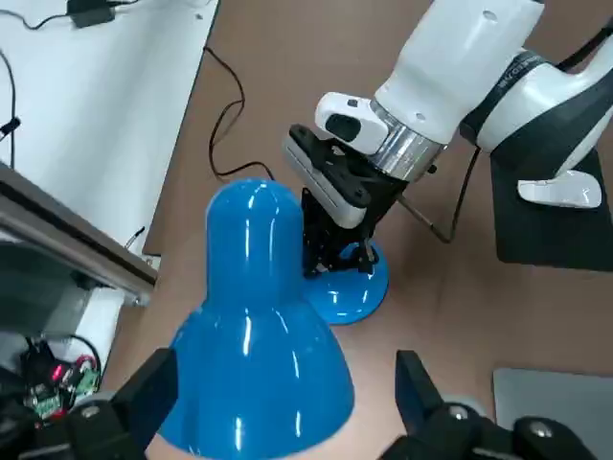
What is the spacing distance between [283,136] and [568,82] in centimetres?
41.3

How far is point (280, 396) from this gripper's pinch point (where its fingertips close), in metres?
0.02

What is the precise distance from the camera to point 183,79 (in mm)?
705

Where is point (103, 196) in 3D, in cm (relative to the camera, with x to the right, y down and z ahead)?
(-33.9, -6.4, 61.2)

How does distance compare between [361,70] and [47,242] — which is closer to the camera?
[47,242]

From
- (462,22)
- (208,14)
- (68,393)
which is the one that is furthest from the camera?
(208,14)

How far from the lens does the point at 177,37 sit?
75.5 cm

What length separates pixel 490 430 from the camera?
0.313 feet

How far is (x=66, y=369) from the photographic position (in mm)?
487

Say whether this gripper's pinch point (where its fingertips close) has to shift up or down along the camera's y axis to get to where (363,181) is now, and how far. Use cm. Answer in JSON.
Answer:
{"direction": "up", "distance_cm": 9.7}

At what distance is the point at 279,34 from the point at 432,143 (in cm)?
53.3

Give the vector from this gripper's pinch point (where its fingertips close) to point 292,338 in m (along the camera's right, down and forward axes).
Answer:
(0.001, -0.003, 0.016)

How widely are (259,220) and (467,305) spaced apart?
1.333ft

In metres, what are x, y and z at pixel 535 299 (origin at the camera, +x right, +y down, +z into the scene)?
(0.302, 0.085, 0.490)

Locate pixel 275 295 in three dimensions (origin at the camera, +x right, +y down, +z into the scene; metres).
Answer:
(-0.016, 0.029, 0.180)

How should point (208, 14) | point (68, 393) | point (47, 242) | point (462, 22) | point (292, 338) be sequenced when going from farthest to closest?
point (208, 14) > point (68, 393) > point (47, 242) > point (462, 22) > point (292, 338)

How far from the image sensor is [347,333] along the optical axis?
493mm

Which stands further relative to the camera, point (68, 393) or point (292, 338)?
point (68, 393)

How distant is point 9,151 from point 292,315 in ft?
2.48

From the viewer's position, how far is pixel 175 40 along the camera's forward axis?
75.2cm

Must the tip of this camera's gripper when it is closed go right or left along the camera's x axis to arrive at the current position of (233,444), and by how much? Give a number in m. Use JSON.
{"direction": "left", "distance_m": 0.022}

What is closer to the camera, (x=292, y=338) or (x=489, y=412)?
(x=292, y=338)

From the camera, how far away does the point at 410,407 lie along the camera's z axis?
11.7cm

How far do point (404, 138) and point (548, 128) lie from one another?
0.417 ft

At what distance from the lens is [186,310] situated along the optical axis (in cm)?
52.1

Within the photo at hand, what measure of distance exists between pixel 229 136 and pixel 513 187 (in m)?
0.46

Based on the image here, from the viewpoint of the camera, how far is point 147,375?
118 millimetres
